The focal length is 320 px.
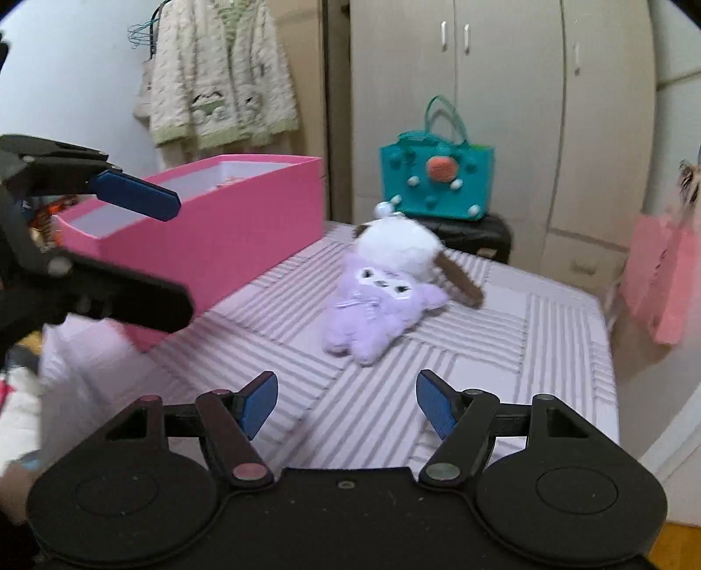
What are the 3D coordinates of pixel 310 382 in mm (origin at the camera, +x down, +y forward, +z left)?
(55, 228, 25)

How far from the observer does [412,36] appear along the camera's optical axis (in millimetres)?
759

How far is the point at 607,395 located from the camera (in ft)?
0.647

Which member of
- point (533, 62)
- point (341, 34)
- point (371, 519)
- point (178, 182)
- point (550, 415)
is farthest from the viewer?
point (341, 34)

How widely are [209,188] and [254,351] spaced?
0.345 metres

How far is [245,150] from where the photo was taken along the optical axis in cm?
112.7

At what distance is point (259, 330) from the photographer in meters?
0.277

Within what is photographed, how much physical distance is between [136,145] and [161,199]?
153.3cm

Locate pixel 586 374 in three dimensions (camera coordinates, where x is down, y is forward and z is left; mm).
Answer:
(60, 220, -208)

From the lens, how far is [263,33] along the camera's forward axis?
858mm

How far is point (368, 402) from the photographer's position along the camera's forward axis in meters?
0.212

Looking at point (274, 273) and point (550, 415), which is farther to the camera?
point (274, 273)

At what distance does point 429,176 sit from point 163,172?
67.1 cm

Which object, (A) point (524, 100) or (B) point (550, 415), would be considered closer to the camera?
(B) point (550, 415)

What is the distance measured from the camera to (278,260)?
37.5 centimetres

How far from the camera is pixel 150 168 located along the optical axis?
130.5 cm

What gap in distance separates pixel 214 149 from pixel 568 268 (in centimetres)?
133.1

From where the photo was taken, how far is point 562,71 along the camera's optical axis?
629 mm

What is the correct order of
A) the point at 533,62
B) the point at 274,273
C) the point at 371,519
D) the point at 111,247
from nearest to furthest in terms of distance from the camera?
1. the point at 371,519
2. the point at 111,247
3. the point at 274,273
4. the point at 533,62

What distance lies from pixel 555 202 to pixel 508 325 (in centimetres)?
87.0

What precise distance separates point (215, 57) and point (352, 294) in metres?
1.035

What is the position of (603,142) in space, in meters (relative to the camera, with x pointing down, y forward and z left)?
(-0.507, 0.687, -0.809)

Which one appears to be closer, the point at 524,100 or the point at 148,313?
the point at 148,313
